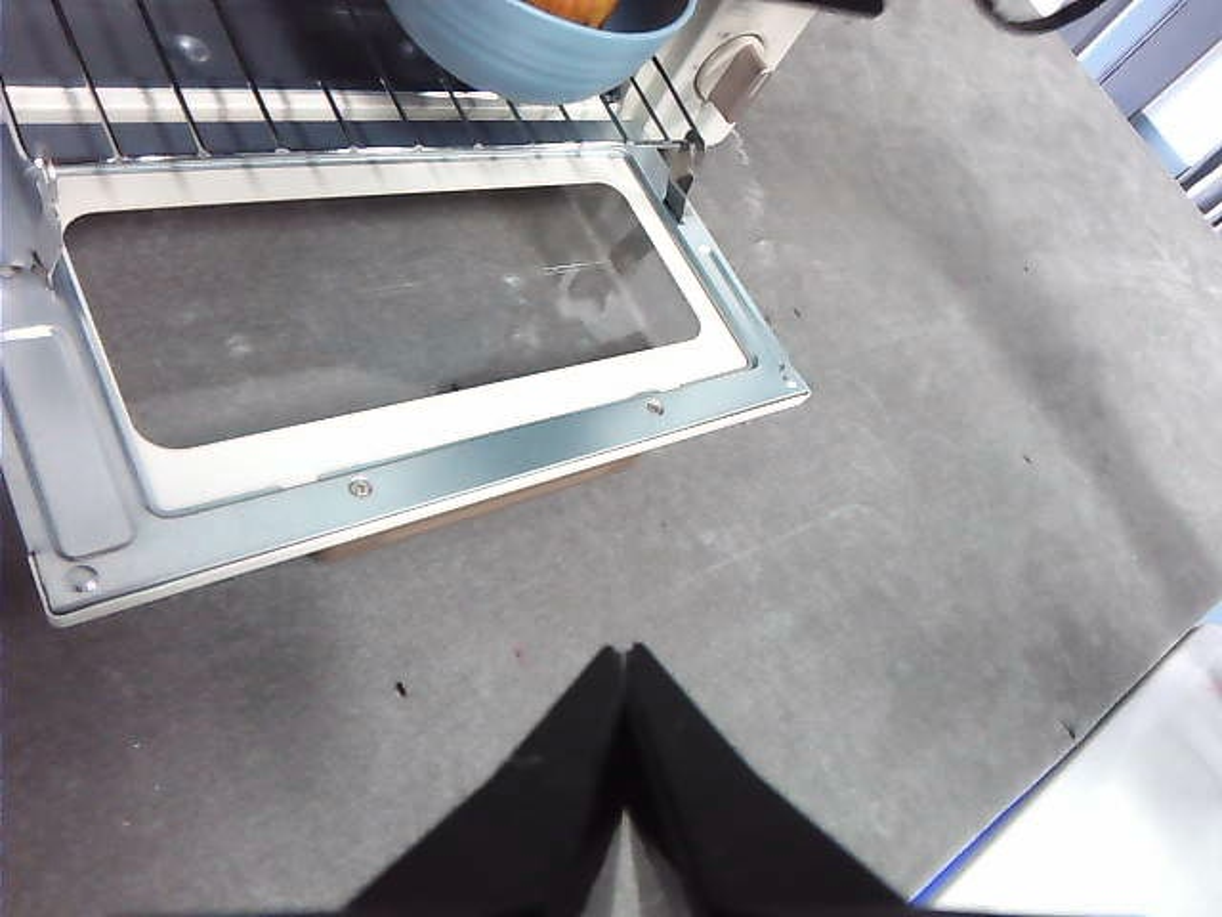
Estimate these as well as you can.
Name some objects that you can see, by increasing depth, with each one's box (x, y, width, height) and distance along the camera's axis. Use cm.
1. blue bowl: [388, 0, 309, 103]; 27.8 cm
2. silver toaster oven: [0, 0, 813, 625]; 34.1 cm

